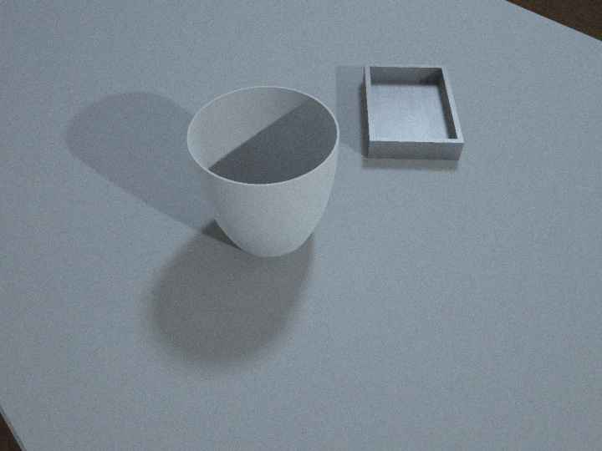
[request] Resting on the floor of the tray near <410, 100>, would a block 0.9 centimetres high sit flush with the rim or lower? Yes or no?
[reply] yes
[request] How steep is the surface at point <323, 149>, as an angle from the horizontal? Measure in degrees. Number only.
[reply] 84
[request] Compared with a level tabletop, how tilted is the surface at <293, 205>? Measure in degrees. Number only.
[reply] 87
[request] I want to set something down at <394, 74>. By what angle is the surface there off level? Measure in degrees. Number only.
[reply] 90
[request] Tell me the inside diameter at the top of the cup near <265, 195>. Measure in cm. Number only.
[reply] 7.7
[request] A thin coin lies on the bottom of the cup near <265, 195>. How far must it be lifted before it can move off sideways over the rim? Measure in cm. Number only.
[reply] 6.9
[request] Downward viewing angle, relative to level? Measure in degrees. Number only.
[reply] 50
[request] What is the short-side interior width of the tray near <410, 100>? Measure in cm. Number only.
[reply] 5.6
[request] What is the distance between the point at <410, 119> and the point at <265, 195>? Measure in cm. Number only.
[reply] 18.0
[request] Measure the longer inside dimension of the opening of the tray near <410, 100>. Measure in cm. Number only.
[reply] 8.4
